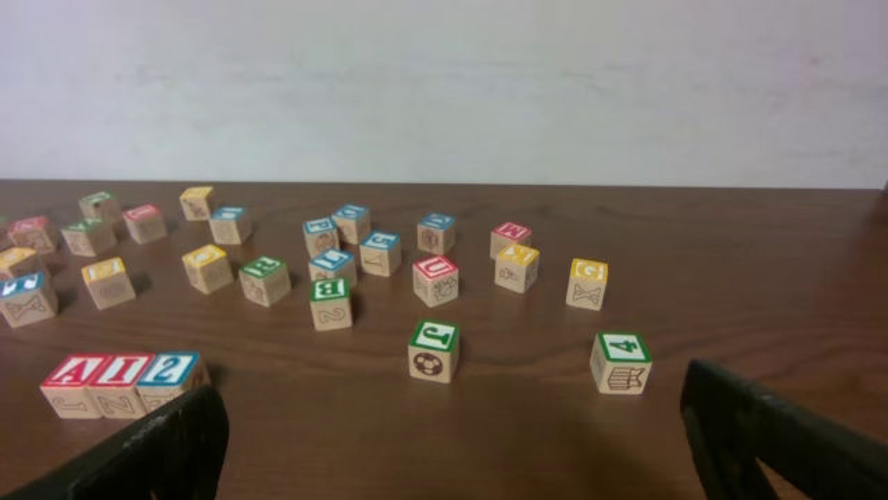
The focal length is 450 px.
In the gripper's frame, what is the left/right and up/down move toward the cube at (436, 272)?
4 mm to the left, then 108 mm down

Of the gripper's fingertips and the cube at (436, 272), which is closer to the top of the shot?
The cube at (436, 272)

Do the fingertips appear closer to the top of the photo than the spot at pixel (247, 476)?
Yes

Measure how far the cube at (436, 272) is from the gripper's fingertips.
Approx. 290 mm

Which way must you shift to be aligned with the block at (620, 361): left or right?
Right

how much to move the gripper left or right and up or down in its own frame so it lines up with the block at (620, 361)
118 mm to the right, then 119 mm down

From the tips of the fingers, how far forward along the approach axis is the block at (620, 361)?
Approx. 166 mm

